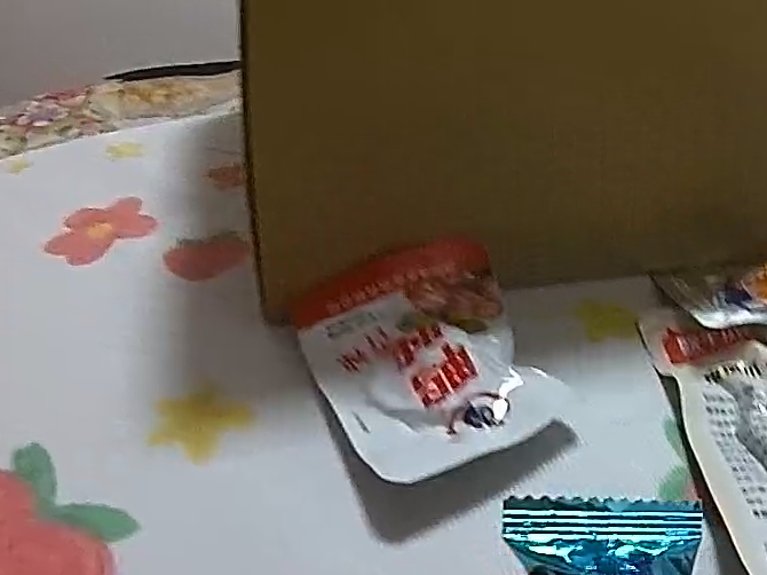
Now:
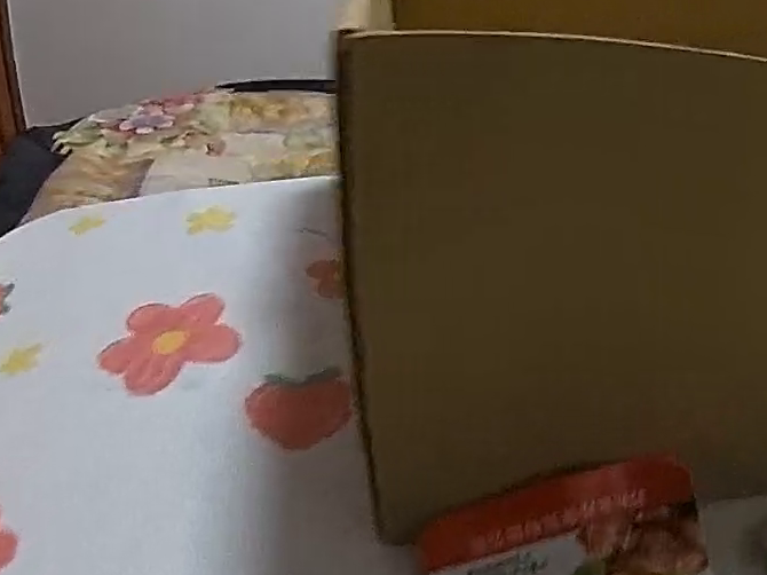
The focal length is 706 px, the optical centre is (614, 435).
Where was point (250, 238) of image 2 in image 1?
[159, 159]
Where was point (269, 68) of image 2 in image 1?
[153, 60]
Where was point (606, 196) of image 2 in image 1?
[401, 39]
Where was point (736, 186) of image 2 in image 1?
[486, 28]
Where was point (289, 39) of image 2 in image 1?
[170, 31]
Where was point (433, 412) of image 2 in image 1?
[298, 202]
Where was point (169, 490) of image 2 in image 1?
[106, 316]
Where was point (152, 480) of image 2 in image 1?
[93, 312]
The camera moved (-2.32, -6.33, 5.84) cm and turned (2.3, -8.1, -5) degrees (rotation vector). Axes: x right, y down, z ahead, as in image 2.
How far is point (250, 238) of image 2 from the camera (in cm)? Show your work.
Same point in image 1: (159, 159)
Lens distortion: too large to triangulate
Depth by eye ≈ 26.0 cm
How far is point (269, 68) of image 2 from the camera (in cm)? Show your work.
Same point in image 1: (153, 60)
Lens distortion: too large to triangulate
Depth by eye ≈ 161.8 cm
